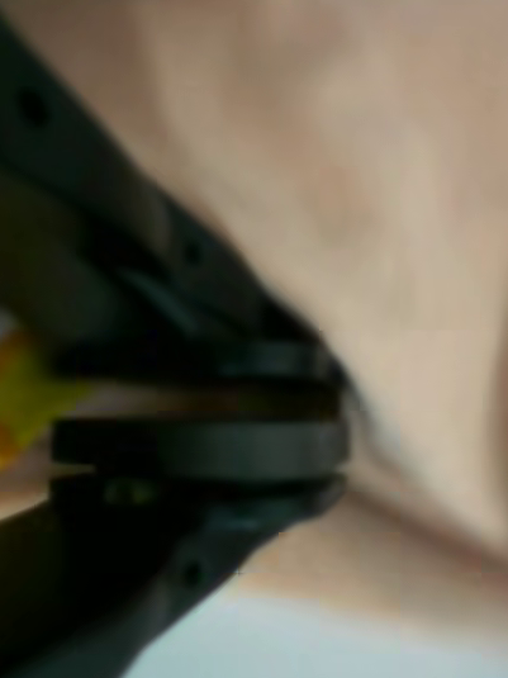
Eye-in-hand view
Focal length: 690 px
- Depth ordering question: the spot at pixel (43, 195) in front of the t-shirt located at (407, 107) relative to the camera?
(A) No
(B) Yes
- (B)
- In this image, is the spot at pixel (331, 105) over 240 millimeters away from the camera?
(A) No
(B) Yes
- (A)
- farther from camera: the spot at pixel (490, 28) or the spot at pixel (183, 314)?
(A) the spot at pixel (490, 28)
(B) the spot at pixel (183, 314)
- (A)
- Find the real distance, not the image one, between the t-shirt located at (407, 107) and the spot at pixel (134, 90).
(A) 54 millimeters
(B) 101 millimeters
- (A)
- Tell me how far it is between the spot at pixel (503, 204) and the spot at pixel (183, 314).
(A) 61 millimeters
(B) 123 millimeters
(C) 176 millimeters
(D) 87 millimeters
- (D)
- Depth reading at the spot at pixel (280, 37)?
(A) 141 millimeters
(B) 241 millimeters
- (A)
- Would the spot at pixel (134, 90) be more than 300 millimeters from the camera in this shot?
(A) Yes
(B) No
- (B)
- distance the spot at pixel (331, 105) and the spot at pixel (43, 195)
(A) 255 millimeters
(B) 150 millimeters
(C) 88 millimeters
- (C)
